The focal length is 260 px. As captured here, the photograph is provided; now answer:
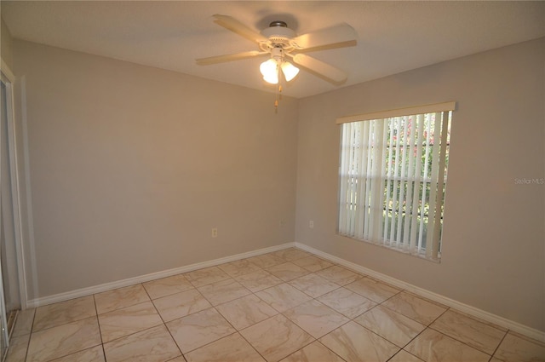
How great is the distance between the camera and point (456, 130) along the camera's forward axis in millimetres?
2436

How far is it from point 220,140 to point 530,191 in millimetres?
3050

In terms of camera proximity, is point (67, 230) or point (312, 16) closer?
point (312, 16)

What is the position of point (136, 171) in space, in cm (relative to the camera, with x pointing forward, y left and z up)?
(275, 145, 10)

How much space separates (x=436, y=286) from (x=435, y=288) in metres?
0.02

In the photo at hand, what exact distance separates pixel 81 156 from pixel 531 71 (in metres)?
3.95

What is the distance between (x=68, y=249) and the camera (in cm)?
247

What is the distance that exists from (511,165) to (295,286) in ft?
7.48

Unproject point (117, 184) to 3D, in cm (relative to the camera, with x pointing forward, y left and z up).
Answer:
(267, 160, -4)

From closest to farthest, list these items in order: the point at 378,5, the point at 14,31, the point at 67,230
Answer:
the point at 378,5 < the point at 14,31 < the point at 67,230

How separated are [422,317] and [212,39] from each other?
3.02 metres

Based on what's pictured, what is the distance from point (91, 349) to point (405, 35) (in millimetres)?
3302

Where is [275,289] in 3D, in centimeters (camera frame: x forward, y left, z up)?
(280, -3, -117)

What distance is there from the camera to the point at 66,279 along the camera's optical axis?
2.47 m

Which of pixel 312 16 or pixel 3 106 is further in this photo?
pixel 3 106

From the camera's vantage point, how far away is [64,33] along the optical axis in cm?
207

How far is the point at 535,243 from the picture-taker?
2039mm

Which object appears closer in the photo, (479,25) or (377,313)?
(479,25)

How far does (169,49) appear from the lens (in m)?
2.34

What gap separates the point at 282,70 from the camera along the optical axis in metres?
1.93

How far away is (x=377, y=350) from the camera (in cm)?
192

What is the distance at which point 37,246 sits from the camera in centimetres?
233

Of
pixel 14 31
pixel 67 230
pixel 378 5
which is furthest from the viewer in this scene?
pixel 67 230
